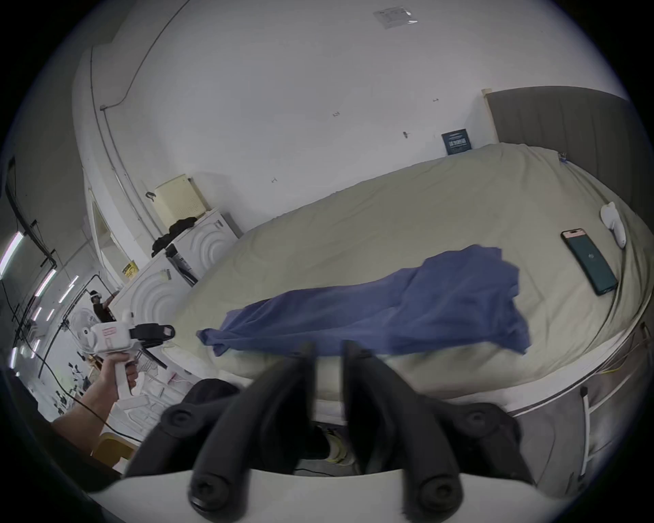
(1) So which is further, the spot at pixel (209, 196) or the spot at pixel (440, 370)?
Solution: the spot at pixel (209, 196)
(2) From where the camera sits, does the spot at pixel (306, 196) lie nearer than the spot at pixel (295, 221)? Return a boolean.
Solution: false
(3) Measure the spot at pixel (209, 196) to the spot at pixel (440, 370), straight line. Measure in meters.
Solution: approx. 2.068m
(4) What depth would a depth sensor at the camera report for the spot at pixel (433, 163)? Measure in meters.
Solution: approx. 0.819m
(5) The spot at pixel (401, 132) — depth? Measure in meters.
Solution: approx. 0.947m
